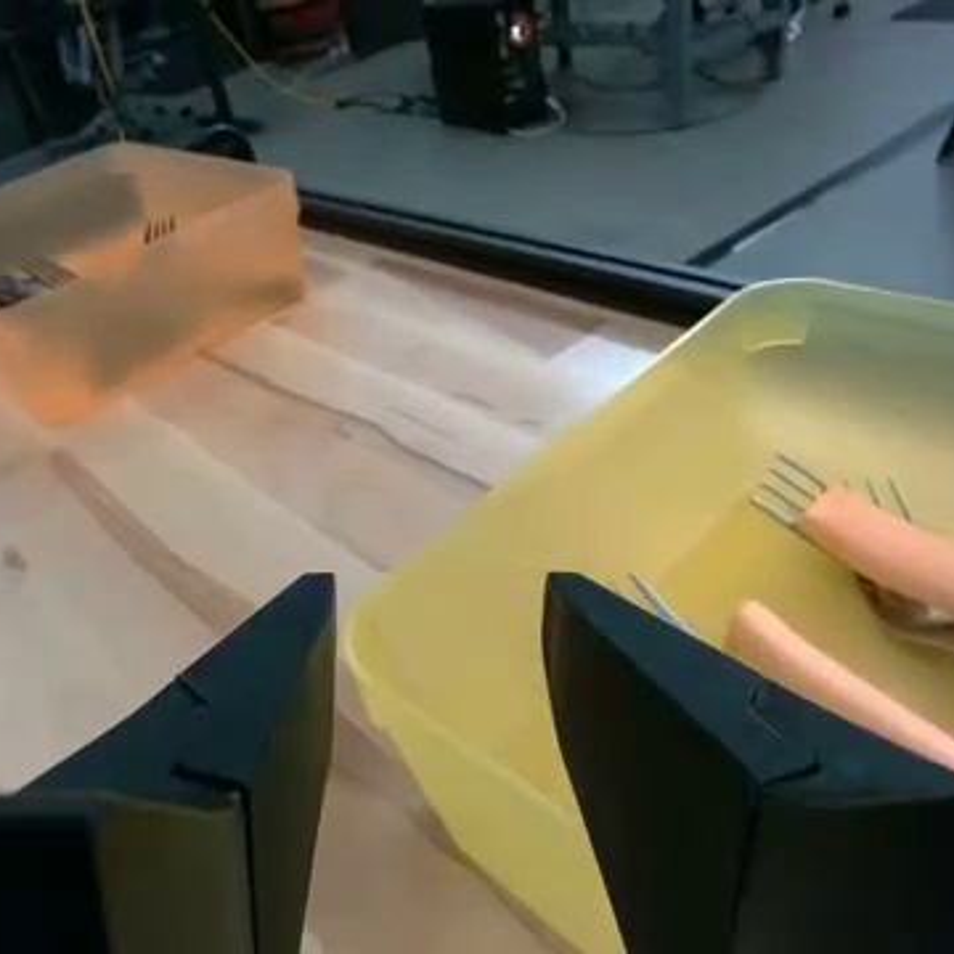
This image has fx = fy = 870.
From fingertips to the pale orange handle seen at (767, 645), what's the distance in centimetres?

13.6 centimetres

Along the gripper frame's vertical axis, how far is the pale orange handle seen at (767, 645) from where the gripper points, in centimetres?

5.9 centimetres down

